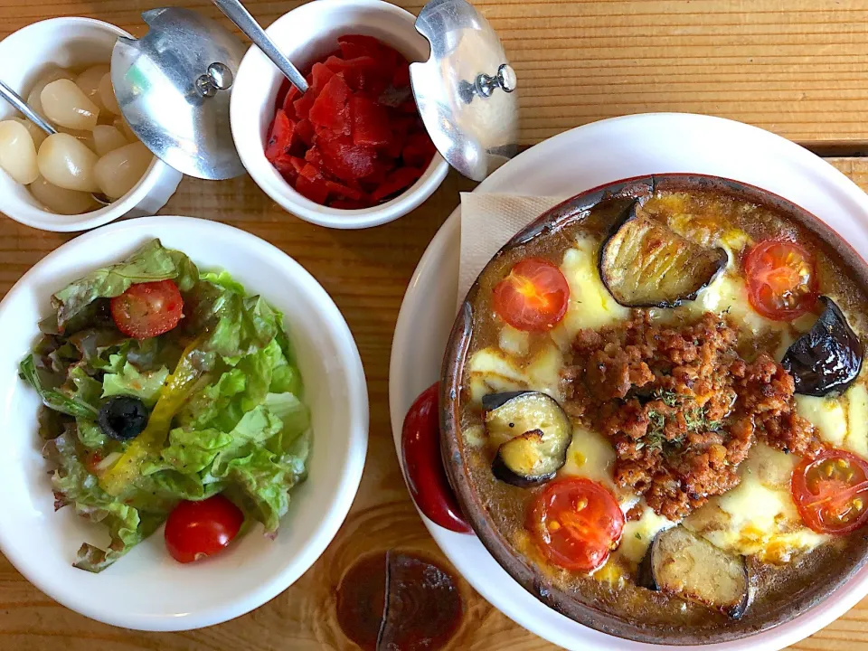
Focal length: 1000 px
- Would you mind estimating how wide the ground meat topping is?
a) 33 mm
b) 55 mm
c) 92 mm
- c)
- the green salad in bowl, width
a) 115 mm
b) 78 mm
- a)
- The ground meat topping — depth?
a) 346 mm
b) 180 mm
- a)
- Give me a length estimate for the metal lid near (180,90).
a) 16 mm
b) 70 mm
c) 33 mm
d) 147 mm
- b)
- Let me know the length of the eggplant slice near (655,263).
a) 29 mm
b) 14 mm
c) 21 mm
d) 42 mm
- d)
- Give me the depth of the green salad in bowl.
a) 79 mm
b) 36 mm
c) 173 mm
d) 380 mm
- d)
